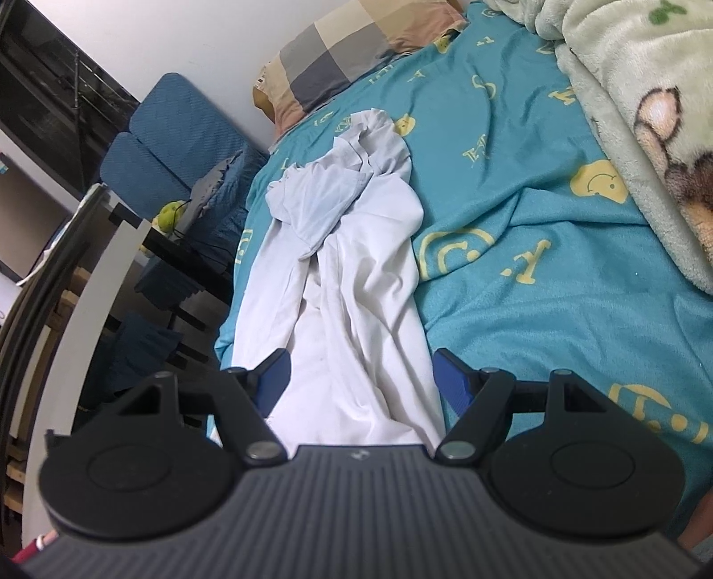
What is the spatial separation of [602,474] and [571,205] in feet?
0.896

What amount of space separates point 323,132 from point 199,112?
856 mm

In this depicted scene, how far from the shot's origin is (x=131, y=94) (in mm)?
1097

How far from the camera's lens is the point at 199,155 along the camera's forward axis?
1.307 meters

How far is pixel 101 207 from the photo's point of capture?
74.4 centimetres

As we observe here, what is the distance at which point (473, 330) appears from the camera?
25.2 cm

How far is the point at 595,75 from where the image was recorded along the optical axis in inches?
8.29

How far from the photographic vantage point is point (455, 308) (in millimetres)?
279

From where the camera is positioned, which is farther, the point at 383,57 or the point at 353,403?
the point at 383,57

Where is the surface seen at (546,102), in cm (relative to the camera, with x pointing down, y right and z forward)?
(-24.8, 26.1, 37.1)

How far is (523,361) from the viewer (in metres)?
0.217

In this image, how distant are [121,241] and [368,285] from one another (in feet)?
2.595

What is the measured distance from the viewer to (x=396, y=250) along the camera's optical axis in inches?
12.20

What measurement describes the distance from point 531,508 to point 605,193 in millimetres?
337

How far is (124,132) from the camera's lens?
3.756ft

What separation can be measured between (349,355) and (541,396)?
191 millimetres

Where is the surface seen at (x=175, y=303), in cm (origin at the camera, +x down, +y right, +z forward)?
(12.9, -87.6, 137.2)

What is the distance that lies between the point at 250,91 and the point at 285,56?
0.323 m

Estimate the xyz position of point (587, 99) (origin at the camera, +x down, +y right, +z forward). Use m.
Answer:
(-0.187, 0.237, 0.253)

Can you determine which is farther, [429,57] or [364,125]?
[429,57]

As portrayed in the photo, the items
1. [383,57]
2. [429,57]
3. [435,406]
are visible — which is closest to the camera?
[435,406]

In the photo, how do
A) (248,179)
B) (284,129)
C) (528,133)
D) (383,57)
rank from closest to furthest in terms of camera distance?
(528,133) < (383,57) < (284,129) < (248,179)
